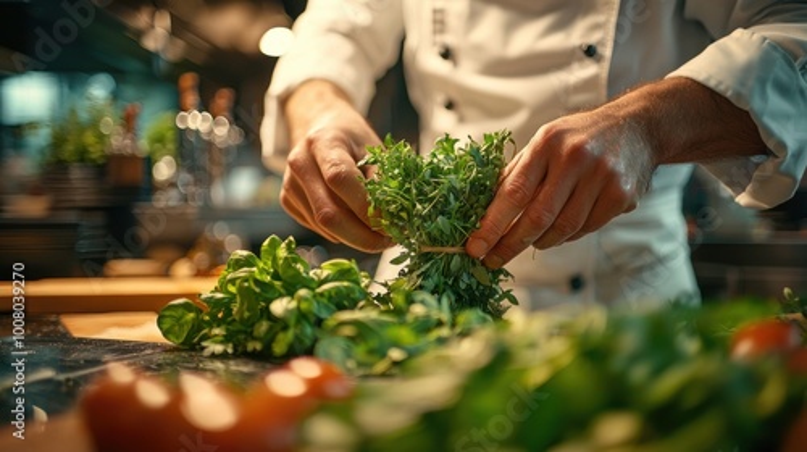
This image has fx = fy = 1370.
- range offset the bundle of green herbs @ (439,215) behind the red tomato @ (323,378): 0.4 m
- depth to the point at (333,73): 1.6 m
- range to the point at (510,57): 1.6 m
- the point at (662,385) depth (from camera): 0.7 m
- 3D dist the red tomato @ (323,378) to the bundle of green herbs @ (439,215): 0.4 m
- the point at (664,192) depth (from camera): 1.6 m
